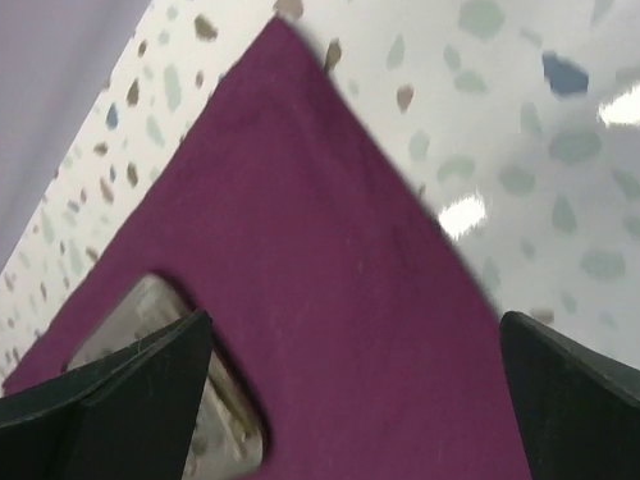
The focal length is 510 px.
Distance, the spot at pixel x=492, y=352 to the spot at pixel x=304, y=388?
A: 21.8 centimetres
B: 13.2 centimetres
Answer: B
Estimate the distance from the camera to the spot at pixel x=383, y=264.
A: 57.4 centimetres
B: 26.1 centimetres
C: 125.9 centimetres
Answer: B
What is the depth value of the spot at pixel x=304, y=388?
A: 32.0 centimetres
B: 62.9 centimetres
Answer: A
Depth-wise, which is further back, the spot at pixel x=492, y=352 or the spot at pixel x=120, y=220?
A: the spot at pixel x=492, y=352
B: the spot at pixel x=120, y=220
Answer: B
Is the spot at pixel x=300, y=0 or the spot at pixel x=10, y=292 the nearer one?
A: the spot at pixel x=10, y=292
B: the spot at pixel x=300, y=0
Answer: B
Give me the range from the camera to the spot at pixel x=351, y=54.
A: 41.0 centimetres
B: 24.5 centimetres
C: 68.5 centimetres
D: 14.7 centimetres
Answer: B
